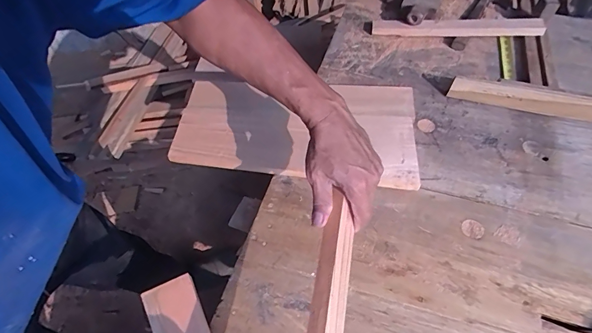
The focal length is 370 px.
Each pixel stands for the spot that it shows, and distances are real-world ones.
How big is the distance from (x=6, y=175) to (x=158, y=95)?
4.809 feet

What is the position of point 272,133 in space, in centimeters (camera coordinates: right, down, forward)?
(-4.6, -6.5, 72.1)

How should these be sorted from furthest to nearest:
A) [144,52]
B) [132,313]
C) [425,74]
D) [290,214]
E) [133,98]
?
[144,52], [133,98], [132,313], [425,74], [290,214]

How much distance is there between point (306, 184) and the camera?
653mm

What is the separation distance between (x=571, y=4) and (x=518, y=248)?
7.561 ft

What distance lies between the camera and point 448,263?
577mm

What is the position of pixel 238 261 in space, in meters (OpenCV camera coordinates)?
(-0.091, 0.152, 0.582)

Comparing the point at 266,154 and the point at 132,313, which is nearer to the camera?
the point at 266,154

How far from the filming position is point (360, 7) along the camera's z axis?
40.63 inches

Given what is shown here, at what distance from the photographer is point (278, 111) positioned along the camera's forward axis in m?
0.746

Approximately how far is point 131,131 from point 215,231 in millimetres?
541

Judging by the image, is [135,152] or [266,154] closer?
[266,154]

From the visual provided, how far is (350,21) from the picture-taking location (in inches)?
39.10

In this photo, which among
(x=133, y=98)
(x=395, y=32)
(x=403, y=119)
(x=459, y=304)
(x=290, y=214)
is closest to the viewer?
(x=459, y=304)

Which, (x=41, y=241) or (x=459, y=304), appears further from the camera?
(x=459, y=304)

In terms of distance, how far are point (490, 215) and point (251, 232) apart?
1.335ft

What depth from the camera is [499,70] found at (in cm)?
84.2

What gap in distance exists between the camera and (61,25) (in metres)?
0.302

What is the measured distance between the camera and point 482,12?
102.0 cm

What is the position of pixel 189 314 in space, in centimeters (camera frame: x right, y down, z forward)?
(-15.0, 20.9, 51.6)

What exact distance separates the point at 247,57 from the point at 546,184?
575 mm

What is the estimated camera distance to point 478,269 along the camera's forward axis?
0.571 meters

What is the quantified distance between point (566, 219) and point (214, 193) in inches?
44.33
